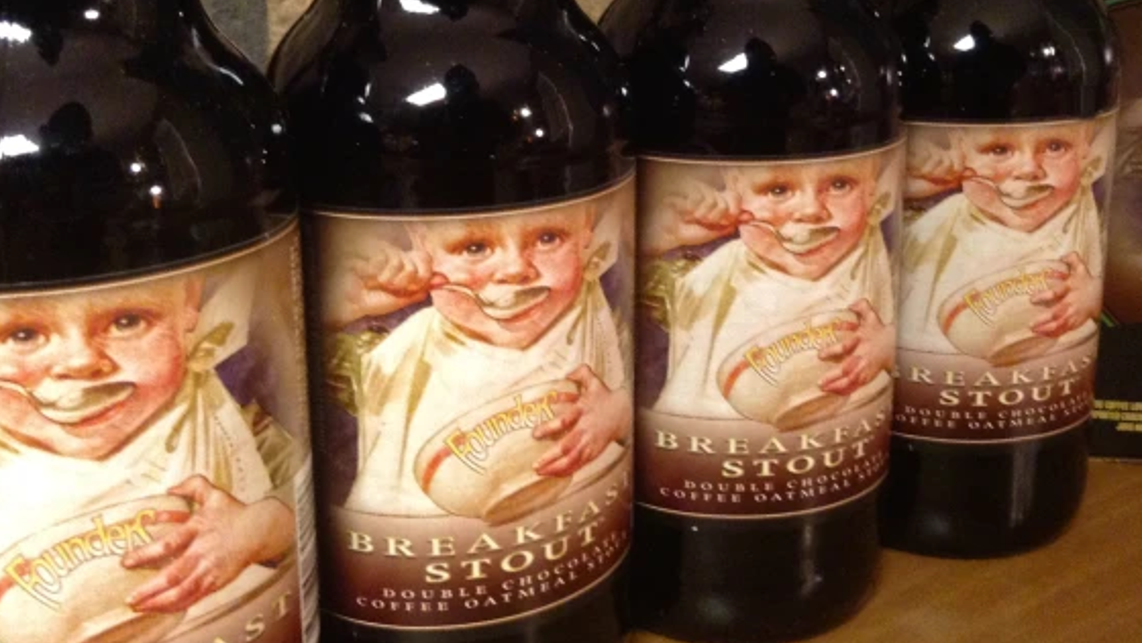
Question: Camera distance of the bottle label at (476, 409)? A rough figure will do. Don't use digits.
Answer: Fourteen inches.

